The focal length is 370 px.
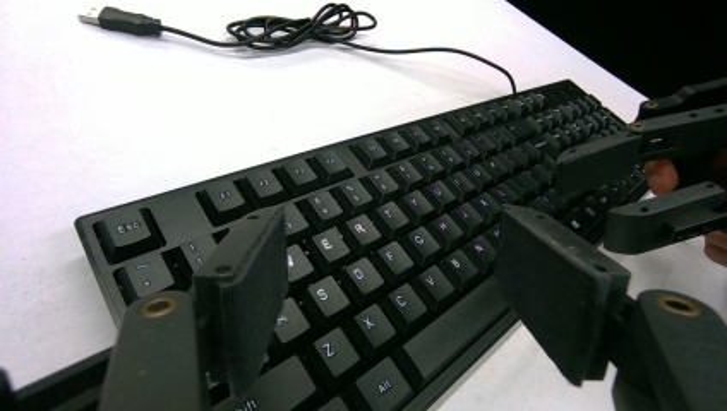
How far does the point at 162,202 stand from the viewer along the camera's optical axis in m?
0.151

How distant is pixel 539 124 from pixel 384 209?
180 millimetres

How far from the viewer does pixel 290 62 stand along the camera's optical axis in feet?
0.915

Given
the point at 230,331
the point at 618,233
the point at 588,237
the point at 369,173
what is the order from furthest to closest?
1. the point at 588,237
2. the point at 369,173
3. the point at 618,233
4. the point at 230,331

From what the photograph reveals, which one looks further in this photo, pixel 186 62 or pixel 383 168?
pixel 186 62

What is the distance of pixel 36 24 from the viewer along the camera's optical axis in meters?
0.221

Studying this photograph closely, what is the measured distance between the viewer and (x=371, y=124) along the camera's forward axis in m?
0.261

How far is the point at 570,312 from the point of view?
7.4cm

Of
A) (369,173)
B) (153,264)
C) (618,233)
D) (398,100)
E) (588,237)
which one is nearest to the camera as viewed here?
(153,264)

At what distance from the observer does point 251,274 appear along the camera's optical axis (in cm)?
7.4

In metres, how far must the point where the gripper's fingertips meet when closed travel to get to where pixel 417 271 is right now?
0.066

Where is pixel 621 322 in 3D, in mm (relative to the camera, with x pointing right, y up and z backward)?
(47, -21, -67)

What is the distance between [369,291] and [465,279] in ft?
0.163

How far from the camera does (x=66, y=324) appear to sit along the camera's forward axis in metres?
0.131

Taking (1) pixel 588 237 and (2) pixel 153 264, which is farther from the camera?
(1) pixel 588 237

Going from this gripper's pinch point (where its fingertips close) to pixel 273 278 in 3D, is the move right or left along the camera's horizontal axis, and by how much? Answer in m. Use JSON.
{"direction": "left", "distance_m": 0.032}

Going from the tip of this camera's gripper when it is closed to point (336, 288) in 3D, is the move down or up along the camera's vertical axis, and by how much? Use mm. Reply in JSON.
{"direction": "down", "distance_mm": 26}

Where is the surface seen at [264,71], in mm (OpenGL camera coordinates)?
(-70, 95, -262)

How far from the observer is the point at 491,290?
17.7cm

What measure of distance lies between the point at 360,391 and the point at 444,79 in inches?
11.20

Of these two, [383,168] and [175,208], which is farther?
[383,168]

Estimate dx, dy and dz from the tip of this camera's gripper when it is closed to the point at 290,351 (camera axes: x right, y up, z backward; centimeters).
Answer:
(-3.6, -4.5, -2.0)

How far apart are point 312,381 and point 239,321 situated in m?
0.070

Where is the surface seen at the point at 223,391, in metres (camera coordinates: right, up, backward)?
(-0.037, -0.049, -0.098)

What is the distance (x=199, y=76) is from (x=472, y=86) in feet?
0.763

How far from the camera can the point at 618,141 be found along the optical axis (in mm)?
183

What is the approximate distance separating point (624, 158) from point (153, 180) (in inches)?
9.21
